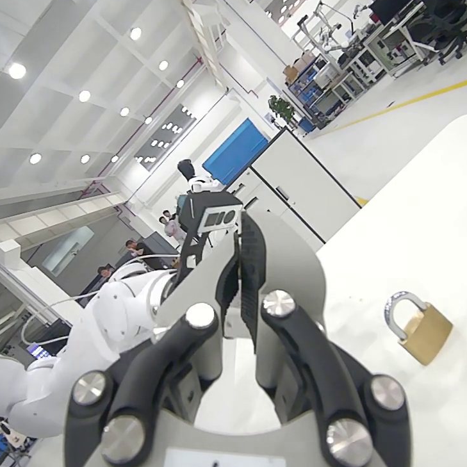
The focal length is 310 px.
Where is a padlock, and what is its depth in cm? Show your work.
Pixel: (425, 333)
Edge pixels: (399, 341), (432, 305)
Size in pixels = sqrt((432 - 399)^2 + (341 - 305)^2) = 49 px
Real size: about 4.3 cm
Distance from the camera = focal length * real size / size in pixels = 310 * 4.3 / 49 = 27.2 cm
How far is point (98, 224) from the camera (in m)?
5.862
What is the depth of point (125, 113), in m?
5.741
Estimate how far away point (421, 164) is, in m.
0.526
